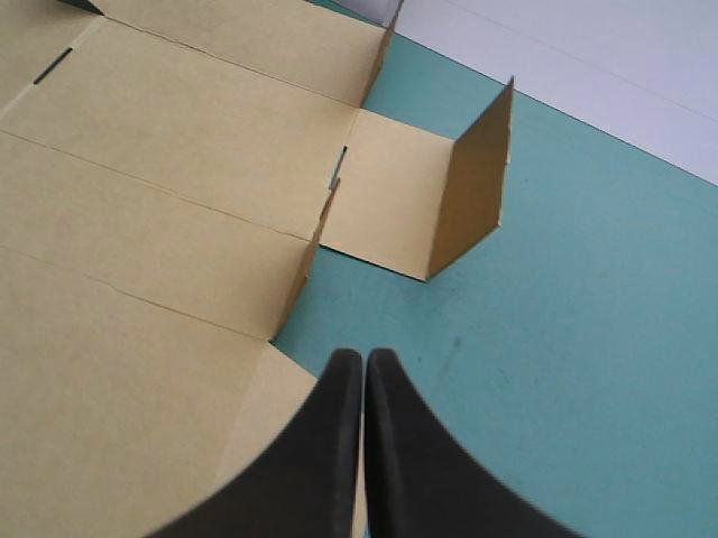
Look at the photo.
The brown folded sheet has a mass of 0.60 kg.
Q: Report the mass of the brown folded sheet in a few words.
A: 0.60 kg
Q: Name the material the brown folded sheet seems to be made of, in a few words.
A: Cardboard
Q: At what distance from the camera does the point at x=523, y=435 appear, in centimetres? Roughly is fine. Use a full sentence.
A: The photo places the point at x=523, y=435 at a depth of 41 cm.
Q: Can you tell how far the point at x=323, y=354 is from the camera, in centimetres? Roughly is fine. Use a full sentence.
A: The point at x=323, y=354 lies at roughly 42 cm from the camera.
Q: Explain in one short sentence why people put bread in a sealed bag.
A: A sealed bag keeps bread from drying out quickly.
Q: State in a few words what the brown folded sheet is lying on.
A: A teal surface
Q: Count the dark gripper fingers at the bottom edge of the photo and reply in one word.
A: Two
